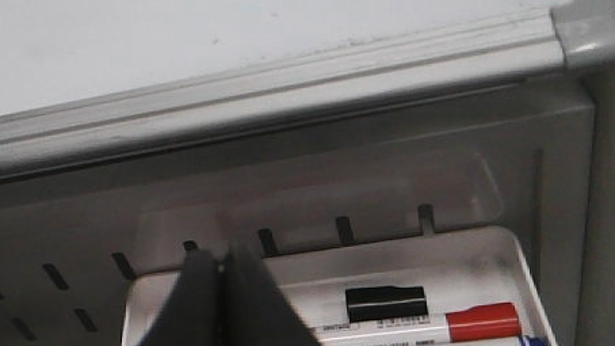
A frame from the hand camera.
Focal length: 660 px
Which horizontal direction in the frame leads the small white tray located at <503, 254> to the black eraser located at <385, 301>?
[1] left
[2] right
[1] left
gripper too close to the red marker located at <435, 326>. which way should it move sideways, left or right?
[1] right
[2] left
[2] left
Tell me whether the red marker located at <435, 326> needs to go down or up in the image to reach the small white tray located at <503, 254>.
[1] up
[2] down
[1] up
